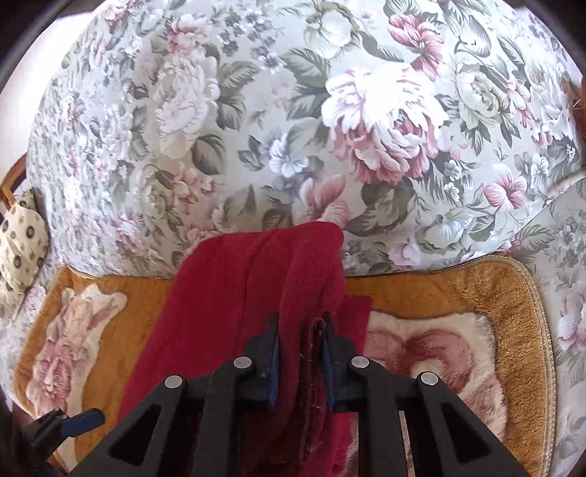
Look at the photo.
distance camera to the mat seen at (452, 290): 199 mm
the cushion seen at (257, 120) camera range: 207 mm
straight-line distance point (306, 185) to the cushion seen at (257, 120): 84 mm
